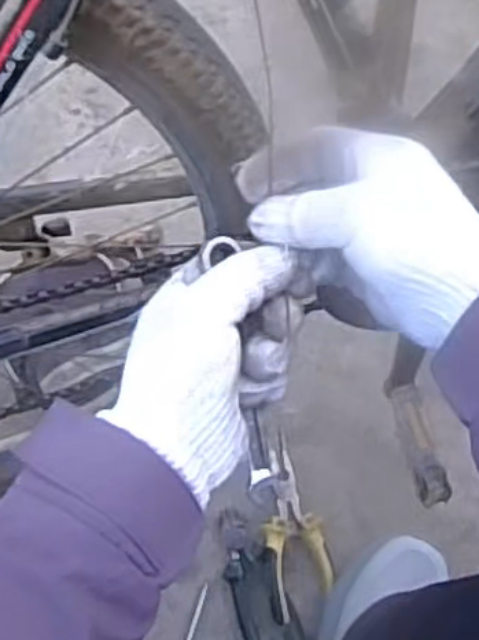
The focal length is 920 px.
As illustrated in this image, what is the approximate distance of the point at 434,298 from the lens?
17.61 inches

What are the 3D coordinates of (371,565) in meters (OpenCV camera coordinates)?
(0.127, 0.236, 0.868)

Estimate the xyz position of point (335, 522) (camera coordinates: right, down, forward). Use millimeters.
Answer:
(101, 213, 951)

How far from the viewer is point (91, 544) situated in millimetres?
411

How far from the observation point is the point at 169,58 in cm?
54.7

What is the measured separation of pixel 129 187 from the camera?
72.2 centimetres

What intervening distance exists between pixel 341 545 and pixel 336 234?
21.88 inches

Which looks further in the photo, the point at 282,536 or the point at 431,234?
the point at 282,536

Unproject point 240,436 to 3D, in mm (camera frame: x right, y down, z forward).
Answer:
(1, 61, 478)

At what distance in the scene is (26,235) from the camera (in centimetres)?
74.7

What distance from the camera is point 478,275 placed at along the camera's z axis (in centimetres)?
44.3

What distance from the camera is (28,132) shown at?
110.2cm

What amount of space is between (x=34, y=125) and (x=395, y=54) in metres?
0.551

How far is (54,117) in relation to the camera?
1.109 metres

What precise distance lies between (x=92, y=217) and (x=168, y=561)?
2.257 ft

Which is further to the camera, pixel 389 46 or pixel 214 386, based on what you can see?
pixel 389 46

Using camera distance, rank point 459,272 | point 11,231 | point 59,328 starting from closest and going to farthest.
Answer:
point 459,272 → point 59,328 → point 11,231

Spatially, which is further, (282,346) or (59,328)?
(59,328)

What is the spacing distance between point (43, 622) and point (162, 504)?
78 millimetres

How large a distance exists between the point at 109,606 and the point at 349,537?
568 millimetres

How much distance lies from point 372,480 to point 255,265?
0.529 meters

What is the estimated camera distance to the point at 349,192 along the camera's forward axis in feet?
1.549

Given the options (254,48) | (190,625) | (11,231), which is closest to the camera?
(11,231)
